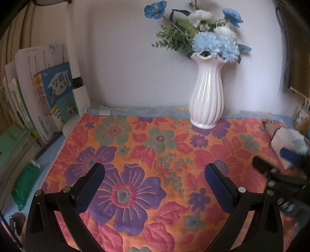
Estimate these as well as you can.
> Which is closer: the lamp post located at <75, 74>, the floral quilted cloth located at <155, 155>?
the floral quilted cloth
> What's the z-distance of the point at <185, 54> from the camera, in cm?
approximately 21.1 cm
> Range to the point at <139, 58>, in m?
approximately 0.301 m
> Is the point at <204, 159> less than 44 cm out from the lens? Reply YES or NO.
YES
